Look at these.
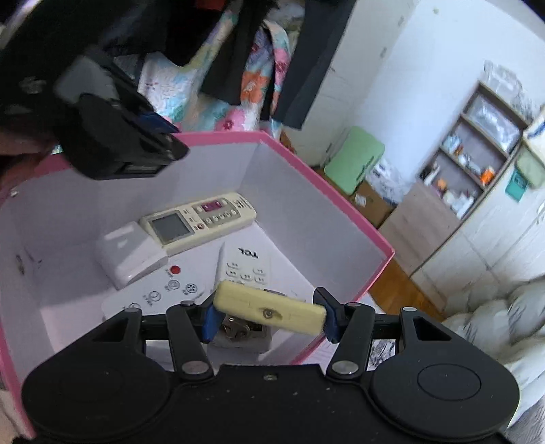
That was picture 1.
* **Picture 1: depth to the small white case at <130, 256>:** 20.1 cm.
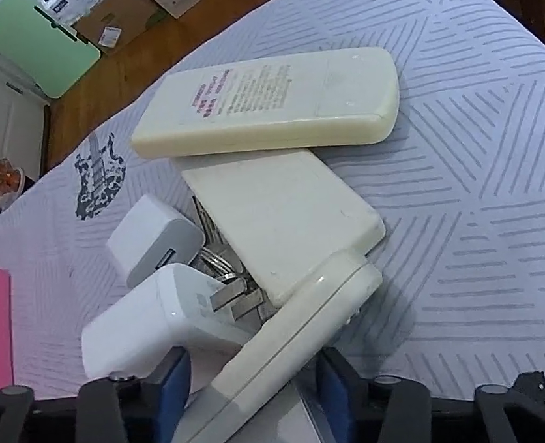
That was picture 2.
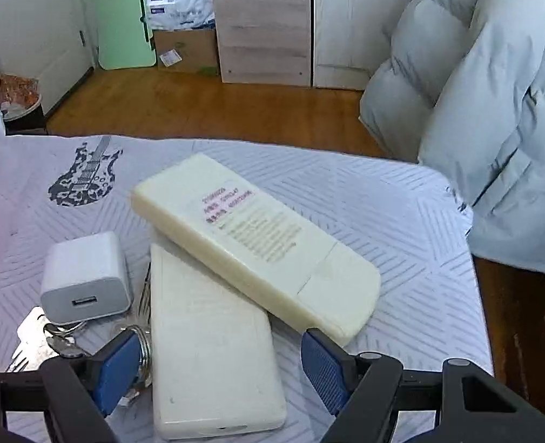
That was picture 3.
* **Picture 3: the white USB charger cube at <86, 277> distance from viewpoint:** 17.1 cm.
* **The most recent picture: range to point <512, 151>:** 57.5 cm.
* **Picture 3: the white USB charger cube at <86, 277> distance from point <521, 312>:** 101.1 cm.
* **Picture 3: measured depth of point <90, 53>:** 217.6 cm.
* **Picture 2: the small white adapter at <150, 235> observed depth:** 23.3 cm.
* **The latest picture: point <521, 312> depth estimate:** 85.7 cm.
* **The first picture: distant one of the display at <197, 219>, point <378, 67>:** Point <378, 67>.
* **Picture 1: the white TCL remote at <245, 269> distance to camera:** 26.3 cm.
